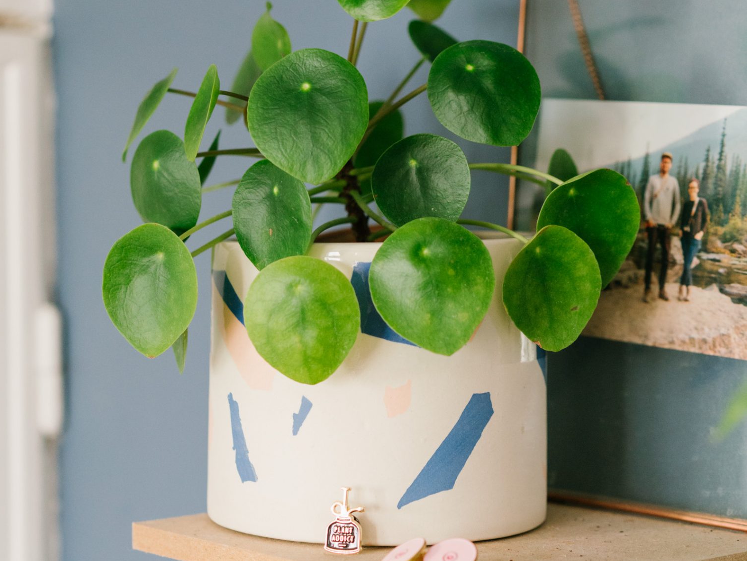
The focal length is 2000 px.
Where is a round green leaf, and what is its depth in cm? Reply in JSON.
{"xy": [433, 283], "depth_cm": 87.6}
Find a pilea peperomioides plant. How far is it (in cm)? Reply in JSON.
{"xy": [365, 188], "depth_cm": 98.9}
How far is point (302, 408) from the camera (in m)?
0.919
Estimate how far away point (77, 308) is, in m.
1.396
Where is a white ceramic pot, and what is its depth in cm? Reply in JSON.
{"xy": [374, 423], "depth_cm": 91.3}
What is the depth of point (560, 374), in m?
1.058
